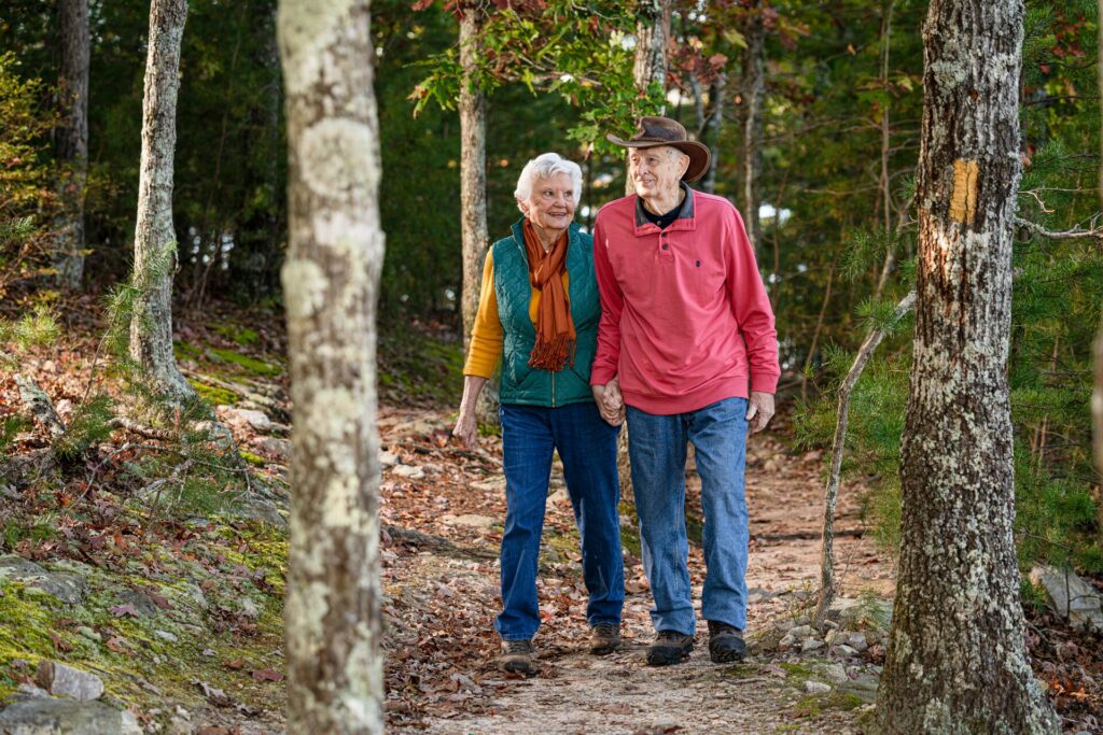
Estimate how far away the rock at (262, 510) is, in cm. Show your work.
Edge pixels: (238, 511), (287, 526)
Real size ~ 31.0 cm
Apparent size = sqrt((287 - 238)**2 + (526 - 511)**2) = 51 px
Focal length ~ 1110 px
Depth = focal length * real size / apparent size = 1110 * 31.0 / 51 = 674.7 cm
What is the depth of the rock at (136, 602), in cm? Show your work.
Edge pixels: (110, 609), (157, 609)
Real size ~ 21.1 cm
Apparent size = 157 - 110 = 47 px
Depth = focal length * real size / apparent size = 1110 * 21.1 / 47 = 498.3 cm
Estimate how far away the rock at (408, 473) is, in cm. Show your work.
Edge pixels: (392, 470), (425, 473)
Real size ~ 28.1 cm
Apparent size = sqrt((425 - 392)**2 + (473 - 470)**2) = 33 px
Depth = focal length * real size / apparent size = 1110 * 28.1 / 33 = 945.2 cm
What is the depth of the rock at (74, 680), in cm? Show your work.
Edge pixels: (36, 672), (103, 693)
Real size ~ 24.9 cm
Apparent size = sqrt((103 - 36)**2 + (693 - 672)**2) = 70 px
Depth = focal length * real size / apparent size = 1110 * 24.9 / 70 = 394.8 cm
